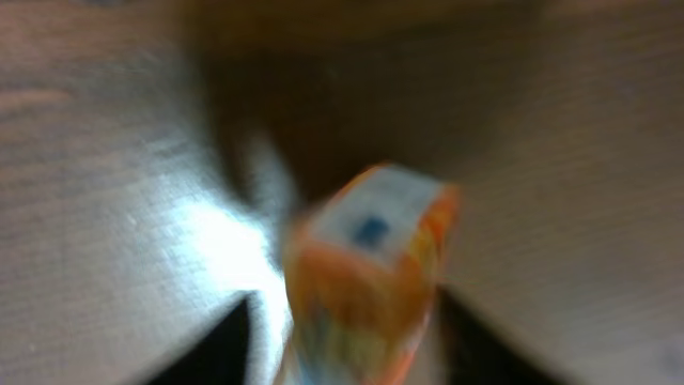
Question: Estimate depth: pixel (569, 299). Tell me briefly.
Answer: It's about 16.2 cm away.

Question: Which one's nearer, pixel (457, 251) or pixel (322, 122)? Tell me briefly.
Answer: The closer one is pixel (322, 122).

Question: Calculate the distance from pixel (322, 122) to pixel (511, 233). Tell me briefly.
Answer: It comes to 9.0 cm.

Question: Of the two, pixel (377, 322) and pixel (511, 233), which is closest to the camera? Tell me briefly.
Answer: Pixel (377, 322) is closest.

